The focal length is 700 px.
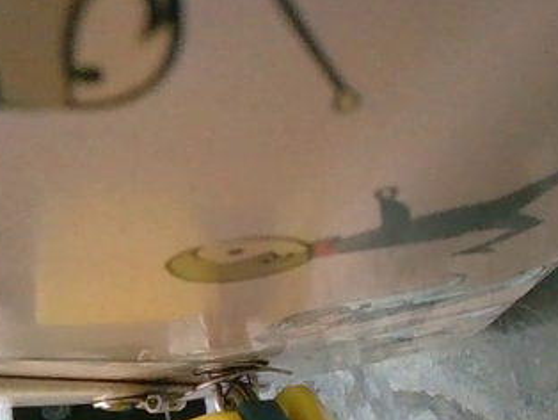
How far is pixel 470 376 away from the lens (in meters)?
0.253

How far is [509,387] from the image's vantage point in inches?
8.50

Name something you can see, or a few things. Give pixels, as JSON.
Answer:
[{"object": "pink tin", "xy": [279, 54]}]

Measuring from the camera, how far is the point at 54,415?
17.9 centimetres

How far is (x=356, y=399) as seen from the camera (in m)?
0.534

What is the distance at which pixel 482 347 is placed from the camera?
0.234m
